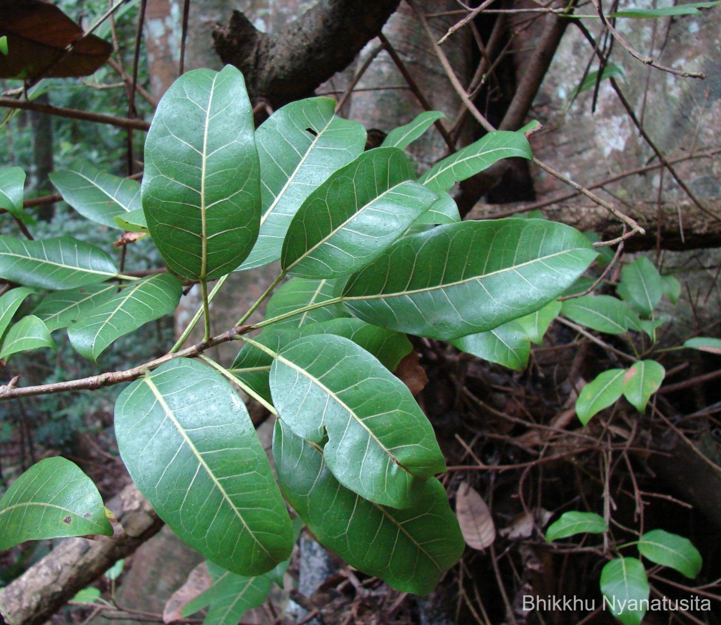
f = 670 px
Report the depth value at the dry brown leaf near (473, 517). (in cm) Somewhere near 58.0 cm.
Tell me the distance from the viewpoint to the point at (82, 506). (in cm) I'd estimate 31.5 cm.
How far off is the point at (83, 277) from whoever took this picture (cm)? About 41.5 cm from the camera.
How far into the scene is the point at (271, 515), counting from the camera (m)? It's about 0.297 m away.
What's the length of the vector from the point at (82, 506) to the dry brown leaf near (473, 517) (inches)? approx 14.2 in
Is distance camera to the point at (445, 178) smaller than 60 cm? Yes.
